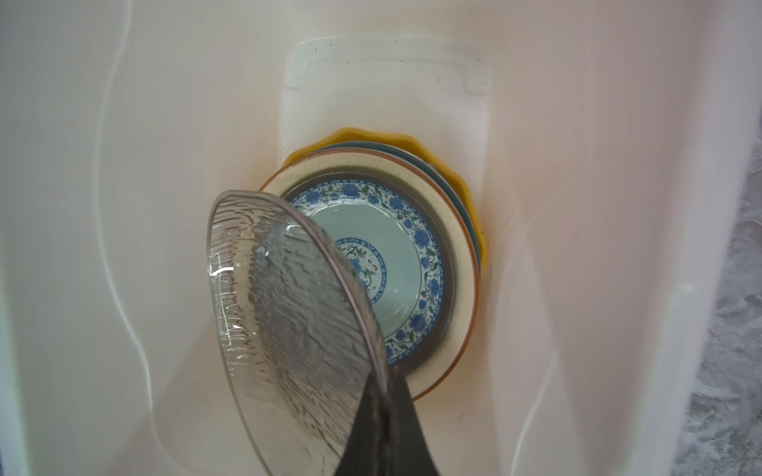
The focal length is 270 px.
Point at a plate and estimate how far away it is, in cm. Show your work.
Location: (390, 217)
Edge pixels: (323, 150), (465, 343)
Size in the image = sqrt((465 - 323)^2 + (343 - 150)^2) = 240 px
Physical size ≈ 15.5 cm
Depth = focal length * physical size / size in the image = 270 * 15.5 / 240 = 17.4 cm
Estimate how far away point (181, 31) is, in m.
0.154
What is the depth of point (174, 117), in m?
0.156
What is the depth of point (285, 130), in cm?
25.3
